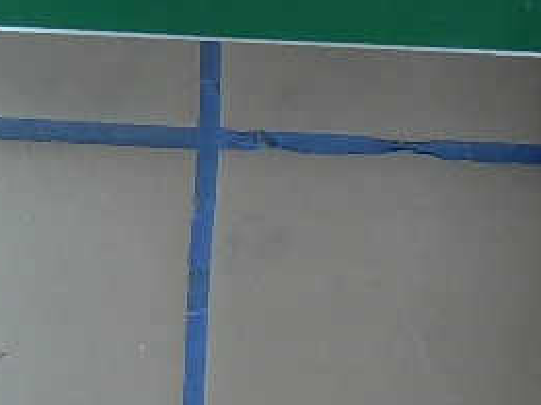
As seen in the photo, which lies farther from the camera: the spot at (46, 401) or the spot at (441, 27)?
spot at (46, 401)
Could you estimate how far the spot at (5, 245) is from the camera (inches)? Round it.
18
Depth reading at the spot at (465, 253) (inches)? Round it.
19
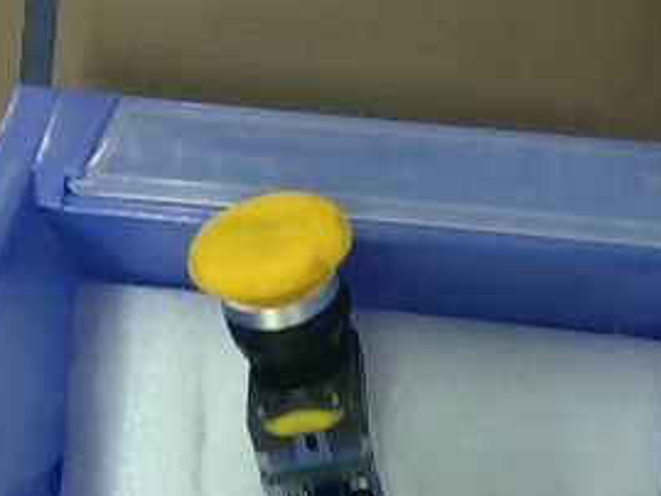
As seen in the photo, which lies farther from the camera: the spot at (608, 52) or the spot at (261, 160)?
spot at (608, 52)
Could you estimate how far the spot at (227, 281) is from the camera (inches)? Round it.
10
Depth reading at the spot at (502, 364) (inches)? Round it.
13
